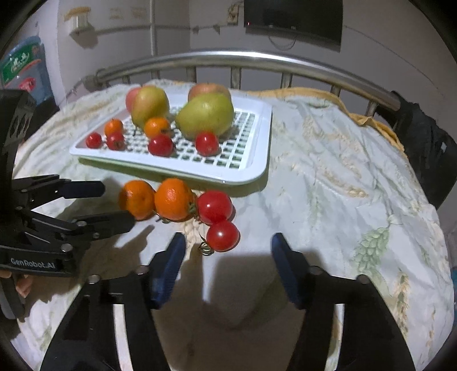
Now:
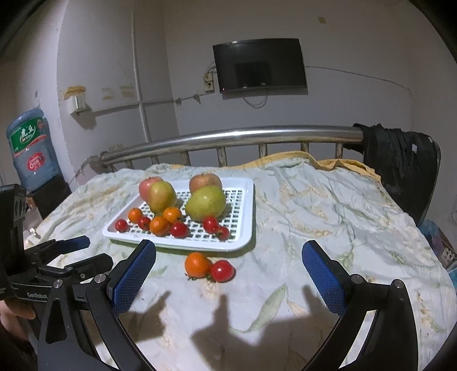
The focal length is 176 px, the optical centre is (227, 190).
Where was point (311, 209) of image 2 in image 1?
[340, 159]
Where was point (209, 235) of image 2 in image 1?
[201, 159]
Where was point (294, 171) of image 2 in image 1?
[320, 112]
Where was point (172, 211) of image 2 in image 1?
[158, 121]
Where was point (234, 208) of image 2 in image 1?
[243, 131]
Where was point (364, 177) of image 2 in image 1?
[395, 149]
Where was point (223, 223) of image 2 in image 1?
[224, 145]
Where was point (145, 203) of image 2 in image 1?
[130, 116]
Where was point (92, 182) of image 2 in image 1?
[81, 100]
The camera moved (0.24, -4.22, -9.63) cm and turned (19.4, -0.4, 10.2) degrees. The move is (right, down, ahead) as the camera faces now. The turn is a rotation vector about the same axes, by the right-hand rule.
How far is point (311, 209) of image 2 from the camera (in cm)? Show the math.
Same point in image 1: (340, 159)
Lens distortion: too large to triangulate
Depth by eye ≈ 34.2 cm
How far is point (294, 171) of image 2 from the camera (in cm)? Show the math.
Same point in image 1: (320, 112)
Lens distortion: too large to triangulate
Depth by eye ≈ 49.2 cm
